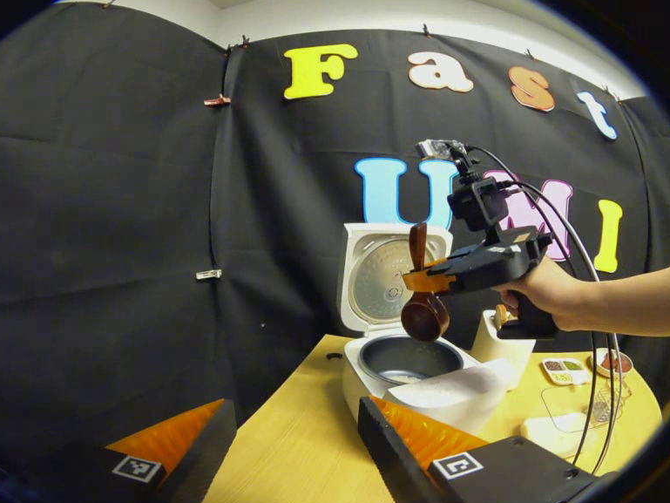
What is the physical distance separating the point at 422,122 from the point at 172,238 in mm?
910

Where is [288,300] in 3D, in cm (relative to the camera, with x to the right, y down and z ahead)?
(-16.3, 19.7, 96.6)

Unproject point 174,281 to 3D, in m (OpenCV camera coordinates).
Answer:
(-0.482, 0.096, 0.737)

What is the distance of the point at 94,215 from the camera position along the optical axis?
0.468 metres

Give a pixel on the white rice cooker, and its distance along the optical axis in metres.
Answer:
(362,375), 0.444 metres

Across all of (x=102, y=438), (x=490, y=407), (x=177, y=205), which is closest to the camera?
(x=490, y=407)

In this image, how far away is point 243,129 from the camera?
91.3cm

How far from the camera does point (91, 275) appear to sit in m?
0.462

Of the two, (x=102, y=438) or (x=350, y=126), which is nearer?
(x=102, y=438)

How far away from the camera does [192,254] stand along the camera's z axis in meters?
0.815

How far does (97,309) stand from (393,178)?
94.7 cm

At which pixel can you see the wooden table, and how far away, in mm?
(287,479), 292 mm

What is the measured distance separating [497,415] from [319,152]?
0.999 metres

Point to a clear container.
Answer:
[566, 410]

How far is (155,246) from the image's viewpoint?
665mm

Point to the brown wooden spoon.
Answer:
(424, 316)

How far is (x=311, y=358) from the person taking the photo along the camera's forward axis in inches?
29.93

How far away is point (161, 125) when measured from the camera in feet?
2.109

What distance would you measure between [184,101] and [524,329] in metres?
1.085

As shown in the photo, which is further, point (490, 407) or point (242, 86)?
point (242, 86)

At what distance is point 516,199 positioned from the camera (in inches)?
30.74

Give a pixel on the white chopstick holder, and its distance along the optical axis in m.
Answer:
(501, 347), 0.531 m

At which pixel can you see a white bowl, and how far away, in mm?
(457,388), 333 mm
